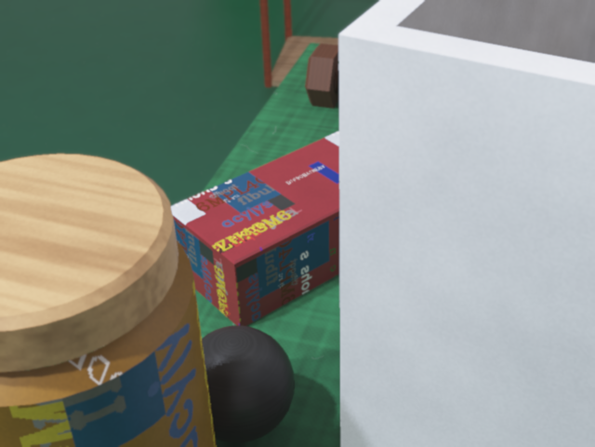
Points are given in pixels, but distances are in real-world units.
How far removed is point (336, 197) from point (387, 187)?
0.588ft

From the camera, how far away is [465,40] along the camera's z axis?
0.538 ft

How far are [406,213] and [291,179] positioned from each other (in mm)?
193

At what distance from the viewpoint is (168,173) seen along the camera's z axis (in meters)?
1.571

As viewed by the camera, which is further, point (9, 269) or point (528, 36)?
point (528, 36)

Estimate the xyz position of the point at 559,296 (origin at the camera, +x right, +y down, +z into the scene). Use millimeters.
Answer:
(53, 15, 175)

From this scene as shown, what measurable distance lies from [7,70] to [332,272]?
68.78 inches

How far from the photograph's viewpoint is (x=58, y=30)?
83.39 inches

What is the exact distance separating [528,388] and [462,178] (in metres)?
0.054

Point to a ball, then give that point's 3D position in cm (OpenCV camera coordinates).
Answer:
[246,383], at (-1.6, 5.2, 27.9)

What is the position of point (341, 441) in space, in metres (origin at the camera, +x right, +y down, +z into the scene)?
(0.012, 0.060, 0.238)

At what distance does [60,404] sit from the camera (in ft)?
0.587

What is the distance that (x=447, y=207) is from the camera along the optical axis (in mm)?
177

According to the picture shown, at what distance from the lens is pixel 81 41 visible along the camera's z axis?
2060 millimetres

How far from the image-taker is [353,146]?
181 millimetres

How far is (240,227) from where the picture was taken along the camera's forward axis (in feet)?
1.138

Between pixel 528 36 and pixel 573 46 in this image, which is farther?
pixel 573 46

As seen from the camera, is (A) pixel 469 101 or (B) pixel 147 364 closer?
(A) pixel 469 101
